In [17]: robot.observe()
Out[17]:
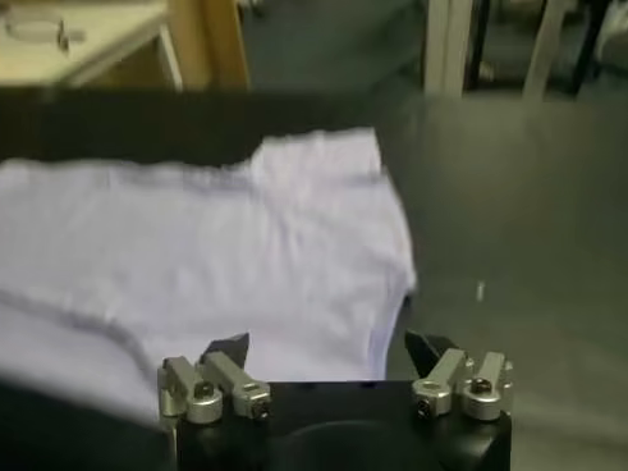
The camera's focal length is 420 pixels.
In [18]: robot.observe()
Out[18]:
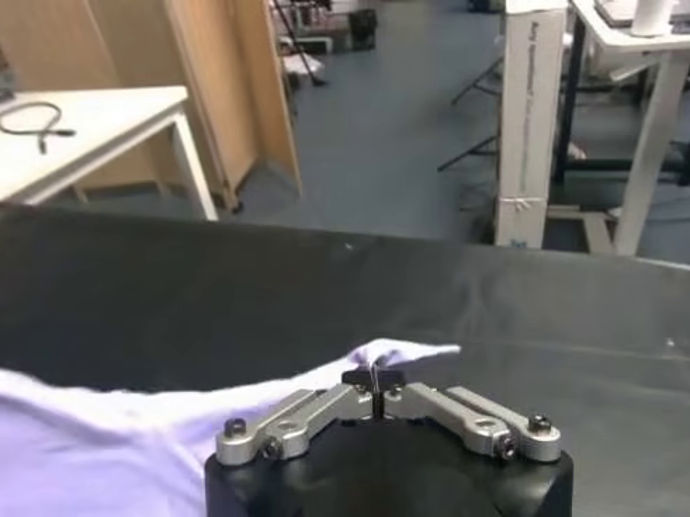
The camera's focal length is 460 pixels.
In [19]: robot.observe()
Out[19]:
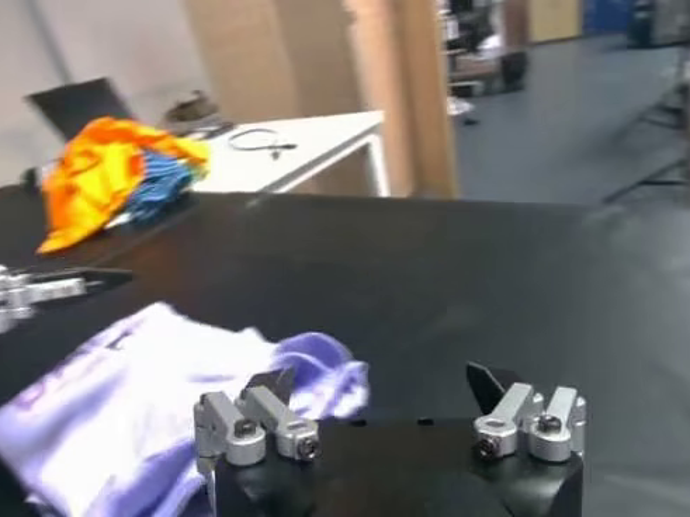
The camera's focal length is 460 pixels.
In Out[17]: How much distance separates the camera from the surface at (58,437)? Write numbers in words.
Thirty-two centimetres.

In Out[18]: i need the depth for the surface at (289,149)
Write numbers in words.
Two hundred thirty-five centimetres.

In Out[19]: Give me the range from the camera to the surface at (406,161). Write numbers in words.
Two hundred forty-nine centimetres.

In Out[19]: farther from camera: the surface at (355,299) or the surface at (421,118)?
The surface at (421,118).

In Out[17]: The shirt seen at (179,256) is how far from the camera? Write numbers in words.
Forty-six centimetres.

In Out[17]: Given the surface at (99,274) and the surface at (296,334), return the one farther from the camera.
The surface at (99,274).

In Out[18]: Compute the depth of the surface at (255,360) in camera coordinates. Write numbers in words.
Thirty-nine centimetres.

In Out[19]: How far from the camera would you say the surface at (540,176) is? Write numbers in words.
Two hundred seventy-five centimetres.

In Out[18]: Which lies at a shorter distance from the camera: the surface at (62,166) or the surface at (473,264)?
The surface at (473,264).

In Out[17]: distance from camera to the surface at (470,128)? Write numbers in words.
Sixty-four centimetres.

